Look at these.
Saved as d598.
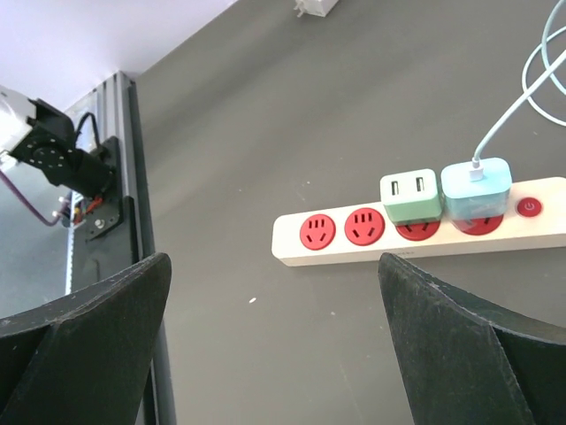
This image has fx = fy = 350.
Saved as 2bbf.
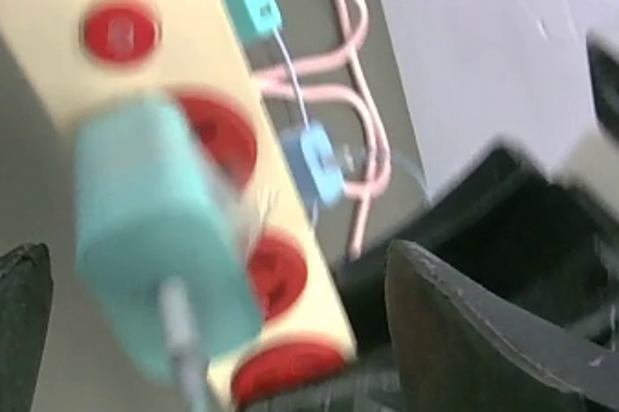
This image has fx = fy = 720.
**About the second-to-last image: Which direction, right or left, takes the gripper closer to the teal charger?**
right

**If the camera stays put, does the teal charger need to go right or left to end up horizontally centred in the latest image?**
right

